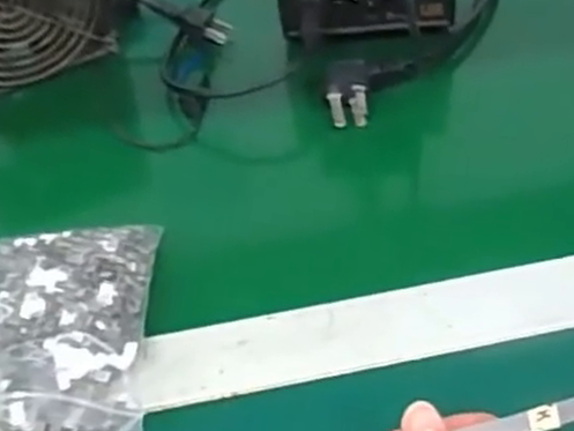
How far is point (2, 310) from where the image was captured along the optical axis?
0.434 m

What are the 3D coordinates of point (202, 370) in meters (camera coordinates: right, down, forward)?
(-0.040, 0.074, 0.417)

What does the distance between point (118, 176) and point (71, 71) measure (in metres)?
0.102

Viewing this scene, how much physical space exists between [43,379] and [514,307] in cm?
23.0

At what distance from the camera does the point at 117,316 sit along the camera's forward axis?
16.79 inches

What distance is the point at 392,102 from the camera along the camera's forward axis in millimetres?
575

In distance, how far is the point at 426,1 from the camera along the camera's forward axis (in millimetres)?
572

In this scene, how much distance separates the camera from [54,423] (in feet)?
1.324

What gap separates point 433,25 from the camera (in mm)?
581

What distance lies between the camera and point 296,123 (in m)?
0.632

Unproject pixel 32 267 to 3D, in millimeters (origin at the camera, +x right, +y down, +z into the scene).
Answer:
(-127, 26, 442)

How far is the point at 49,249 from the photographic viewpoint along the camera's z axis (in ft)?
1.479

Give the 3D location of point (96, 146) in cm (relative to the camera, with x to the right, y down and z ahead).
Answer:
(-14.1, -5.2, 65.2)

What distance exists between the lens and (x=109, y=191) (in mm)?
687

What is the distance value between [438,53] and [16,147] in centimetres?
30.1
